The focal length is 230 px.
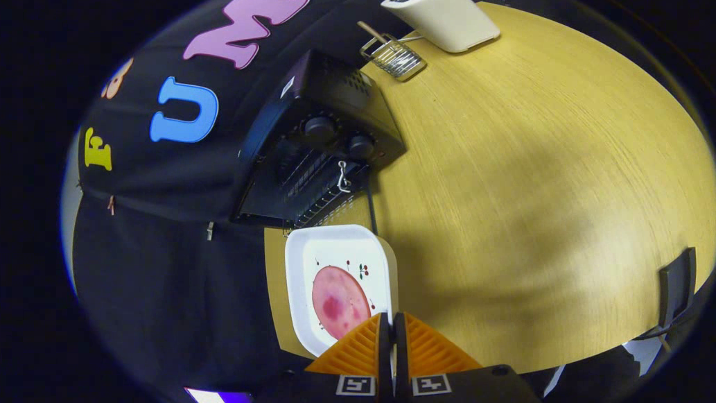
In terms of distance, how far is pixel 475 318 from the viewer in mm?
207

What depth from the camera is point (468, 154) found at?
0.853 feet

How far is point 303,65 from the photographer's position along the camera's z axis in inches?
10.89

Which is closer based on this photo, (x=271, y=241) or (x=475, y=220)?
(x=475, y=220)

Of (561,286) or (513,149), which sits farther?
(513,149)

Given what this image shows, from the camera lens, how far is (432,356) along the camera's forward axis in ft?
0.25

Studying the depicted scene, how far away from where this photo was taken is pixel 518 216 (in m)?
0.20

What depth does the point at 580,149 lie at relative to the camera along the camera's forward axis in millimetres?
144

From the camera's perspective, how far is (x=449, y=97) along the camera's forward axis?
0.985 feet

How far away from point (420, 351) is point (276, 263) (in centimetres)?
65.6

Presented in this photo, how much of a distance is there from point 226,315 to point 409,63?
3.809 feet

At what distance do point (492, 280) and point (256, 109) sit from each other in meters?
0.88

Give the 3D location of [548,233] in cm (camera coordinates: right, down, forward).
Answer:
(18.7, 3.2, 16.5)

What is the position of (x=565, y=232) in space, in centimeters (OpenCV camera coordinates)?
(19.9, 2.8, 14.9)

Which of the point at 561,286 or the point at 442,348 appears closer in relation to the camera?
the point at 442,348

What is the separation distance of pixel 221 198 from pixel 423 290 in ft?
3.63

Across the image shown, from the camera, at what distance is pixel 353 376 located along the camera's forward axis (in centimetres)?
6.0

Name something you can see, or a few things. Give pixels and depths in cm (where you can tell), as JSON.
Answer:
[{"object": "wooden handle", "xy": [371, 31]}, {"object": "white square dish", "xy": [368, 243]}, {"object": "black bracket", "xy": [676, 288]}, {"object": "black toaster oven", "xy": [316, 97], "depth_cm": 23.5}, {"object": "white box-shaped appliance", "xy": [443, 16]}, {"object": "wooden table", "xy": [535, 193], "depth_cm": 18.4}]
